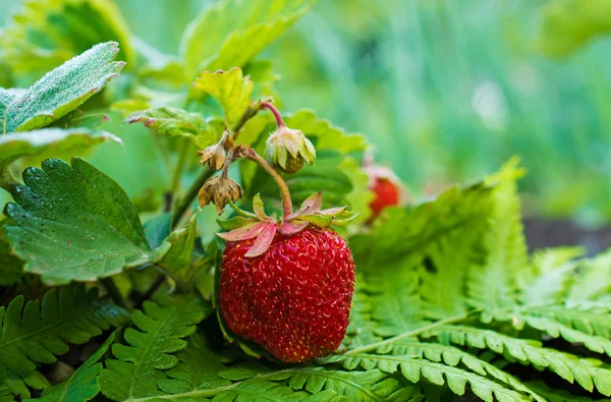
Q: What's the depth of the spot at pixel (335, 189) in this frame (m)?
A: Approximately 0.256 metres
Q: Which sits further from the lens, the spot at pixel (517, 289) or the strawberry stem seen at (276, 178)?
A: The spot at pixel (517, 289)
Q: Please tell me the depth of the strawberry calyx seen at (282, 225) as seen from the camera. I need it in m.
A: Approximately 0.226 metres
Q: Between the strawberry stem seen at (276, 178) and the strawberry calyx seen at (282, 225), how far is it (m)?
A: Approximately 0.012 metres
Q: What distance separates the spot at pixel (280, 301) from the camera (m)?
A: Approximately 0.220 metres
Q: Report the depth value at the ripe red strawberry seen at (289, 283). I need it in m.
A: Approximately 0.218 metres
